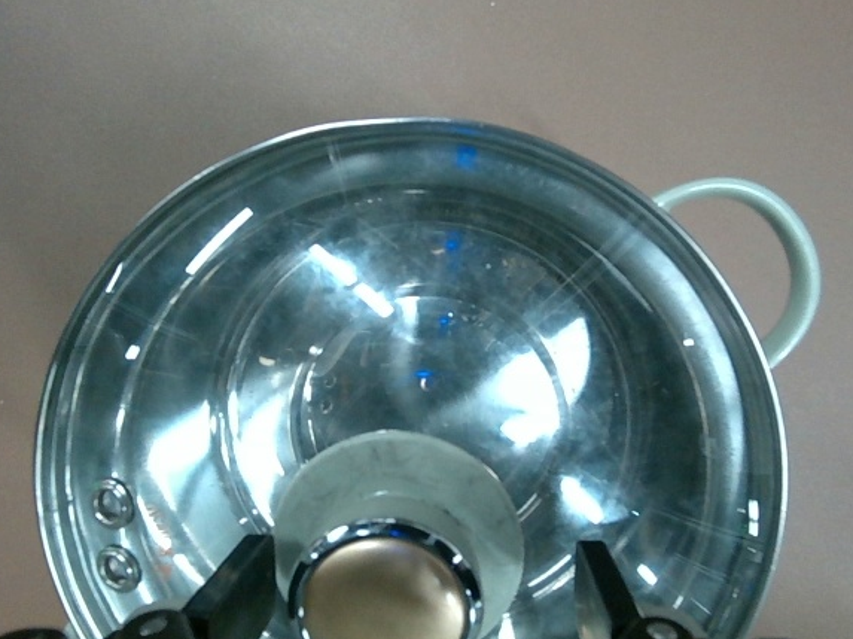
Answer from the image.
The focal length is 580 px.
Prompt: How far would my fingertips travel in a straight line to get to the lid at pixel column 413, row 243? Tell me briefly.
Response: Measured from the fingertips, the lid is 12.1 cm away.

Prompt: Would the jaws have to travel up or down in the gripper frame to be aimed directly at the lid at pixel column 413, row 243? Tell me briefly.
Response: It's up.

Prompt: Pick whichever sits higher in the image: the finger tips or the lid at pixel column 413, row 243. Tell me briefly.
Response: The lid at pixel column 413, row 243 is higher in the image.

